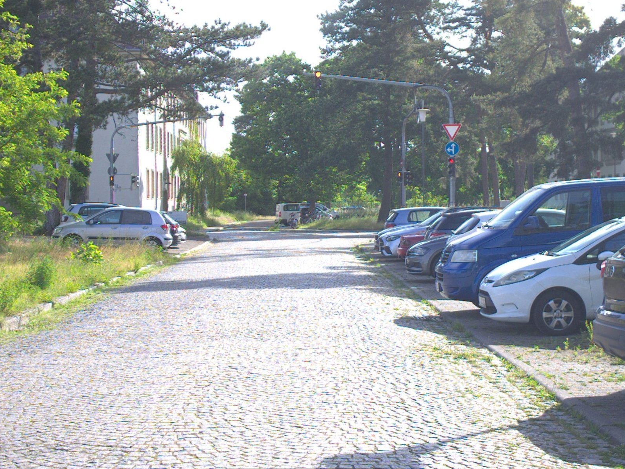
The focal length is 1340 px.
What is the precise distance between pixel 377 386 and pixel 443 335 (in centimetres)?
541

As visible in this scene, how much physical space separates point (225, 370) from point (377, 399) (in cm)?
228

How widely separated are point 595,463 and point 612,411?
79.8 inches

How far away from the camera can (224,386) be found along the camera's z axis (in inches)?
437

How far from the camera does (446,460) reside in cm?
814

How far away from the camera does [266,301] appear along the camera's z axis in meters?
20.9

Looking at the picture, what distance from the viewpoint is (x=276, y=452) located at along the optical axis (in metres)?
8.22

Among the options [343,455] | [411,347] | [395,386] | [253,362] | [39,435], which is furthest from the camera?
[411,347]

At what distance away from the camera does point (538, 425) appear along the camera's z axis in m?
9.87

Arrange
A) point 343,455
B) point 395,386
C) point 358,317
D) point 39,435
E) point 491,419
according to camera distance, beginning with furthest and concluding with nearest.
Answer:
1. point 358,317
2. point 395,386
3. point 491,419
4. point 39,435
5. point 343,455

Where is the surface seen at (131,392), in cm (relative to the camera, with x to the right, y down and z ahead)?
(-146, 127, 1082)

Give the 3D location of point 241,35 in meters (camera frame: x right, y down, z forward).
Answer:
(-3.27, -9.15, 62.02)

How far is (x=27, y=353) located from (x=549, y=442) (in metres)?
6.97

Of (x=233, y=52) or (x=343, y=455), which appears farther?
(x=233, y=52)

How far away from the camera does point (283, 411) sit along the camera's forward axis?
9.81m

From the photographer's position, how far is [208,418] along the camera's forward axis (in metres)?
9.49

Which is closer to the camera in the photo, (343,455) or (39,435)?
(343,455)

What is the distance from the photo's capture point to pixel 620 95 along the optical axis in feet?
140

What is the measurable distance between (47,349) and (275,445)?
6.90 m

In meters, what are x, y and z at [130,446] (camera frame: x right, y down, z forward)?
(-1.14, 1.32, 8.36)

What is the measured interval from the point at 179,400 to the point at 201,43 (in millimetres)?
53430

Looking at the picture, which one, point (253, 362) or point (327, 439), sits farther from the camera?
point (253, 362)

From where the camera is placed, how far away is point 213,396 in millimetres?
10584
